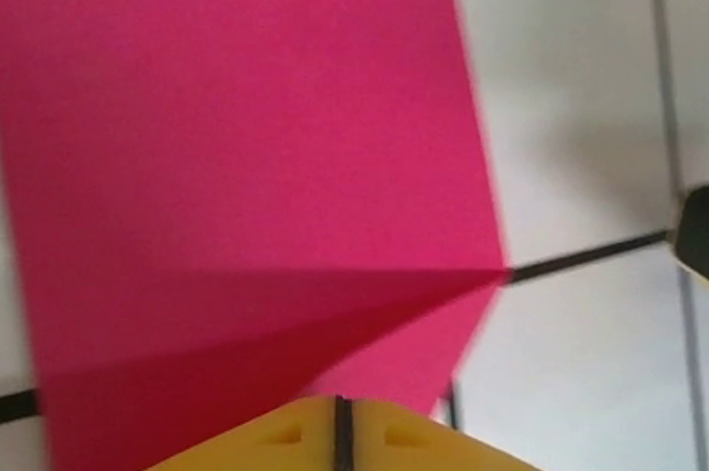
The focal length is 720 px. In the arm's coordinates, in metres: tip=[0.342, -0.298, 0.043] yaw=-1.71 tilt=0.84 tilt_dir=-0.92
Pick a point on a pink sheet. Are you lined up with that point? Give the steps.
Pink sheet: at (251, 205)
Spot straight below the gripper: (219, 393)
Error right in the picture ≈ 0.006 m
Error up in the picture ≈ 0.032 m
Picture right, in the arm's axes = (cos(yaw), sin(yaw)) = (cos(-1.71), sin(-1.71)) = (-0.139, -0.990)
Picture up, in the arm's axes = (-sin(yaw), cos(yaw)) = (0.990, -0.139)
Move = error right * picture right + error up * picture up = 0.006 * (-0.139, -0.990) + 0.032 * (0.990, -0.139) = (0.031, -0.010) m
New position = tip + move = (0.342, -0.298) + (0.031, -0.010) = (0.373, -0.308) m
Length of the move = sqrt(0.031^2 + (-0.010)^2) = 0.033 m
Lined up (within 0.02 m)? 0.033 >= 0.02, so no
